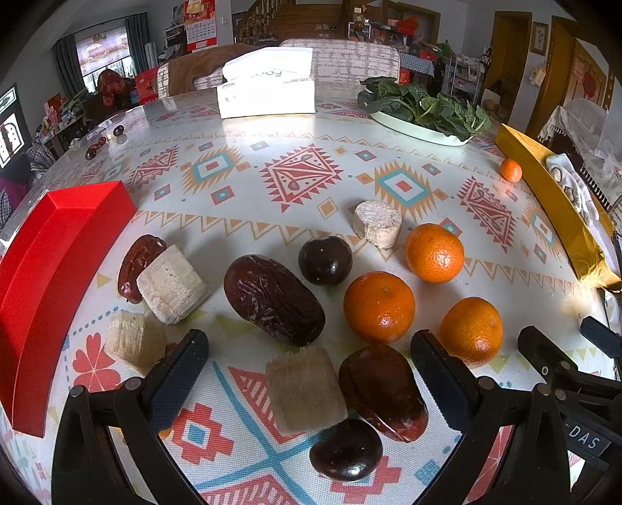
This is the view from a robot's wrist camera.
To widen the gap between the wrinkled red-brown date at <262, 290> and the small orange mandarin at <379, 302> by moving only the small orange mandarin at <379, 302>, should it be shoved left or right in the image?

Right.

Cutting a strip off one side of this photo to lose the wrinkled red-brown date but keep the small orange mandarin at <379, 302>, which side should I cut, left or right?

Left.

